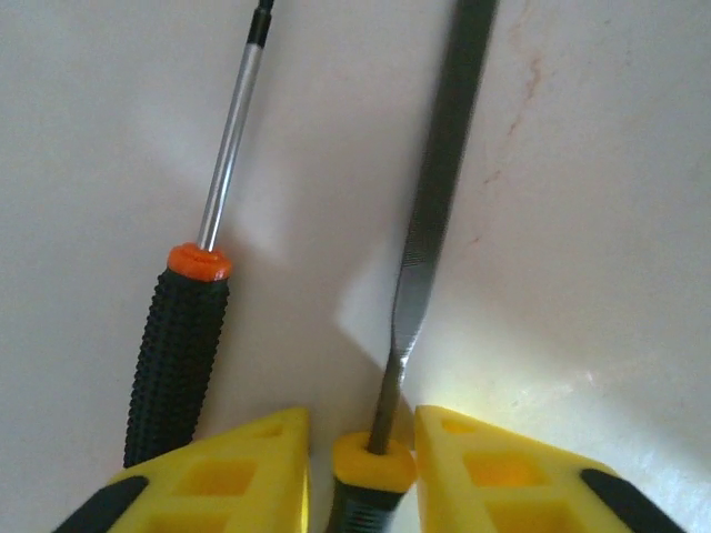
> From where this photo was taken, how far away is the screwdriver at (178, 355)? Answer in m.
0.078 m, roughly.
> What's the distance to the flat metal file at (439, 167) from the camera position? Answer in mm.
80 mm from the camera.
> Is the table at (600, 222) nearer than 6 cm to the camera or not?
no
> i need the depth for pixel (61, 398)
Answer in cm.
Its depth is about 9.0 cm.
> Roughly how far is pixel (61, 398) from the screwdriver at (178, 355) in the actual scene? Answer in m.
I get 0.034 m.
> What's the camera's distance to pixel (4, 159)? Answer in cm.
8.0 cm from the camera.
